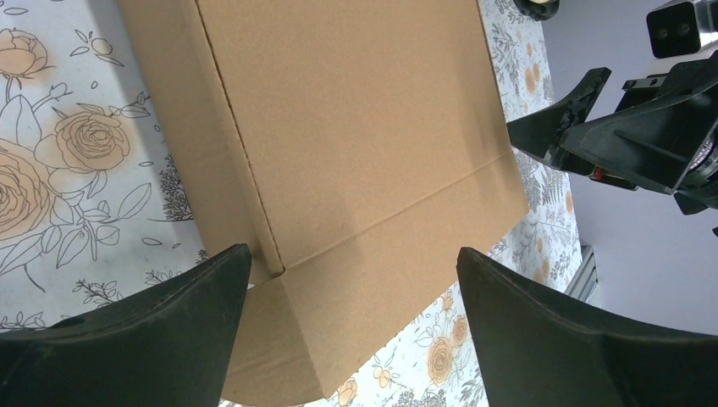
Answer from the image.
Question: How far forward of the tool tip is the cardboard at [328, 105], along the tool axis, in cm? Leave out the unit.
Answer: 6.8

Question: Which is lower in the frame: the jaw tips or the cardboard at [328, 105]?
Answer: the jaw tips

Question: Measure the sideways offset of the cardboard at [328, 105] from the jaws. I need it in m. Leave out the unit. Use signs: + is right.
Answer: -0.014

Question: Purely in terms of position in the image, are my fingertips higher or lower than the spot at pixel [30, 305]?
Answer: higher

